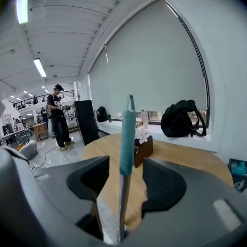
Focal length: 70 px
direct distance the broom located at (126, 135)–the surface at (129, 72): 136.4 centimeters
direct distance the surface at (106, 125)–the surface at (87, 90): 207.7 centimeters
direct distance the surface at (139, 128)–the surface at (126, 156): 102.7 centimeters
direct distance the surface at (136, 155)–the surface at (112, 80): 168.2 centimeters
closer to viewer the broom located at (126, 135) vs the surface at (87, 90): the broom located at (126, 135)
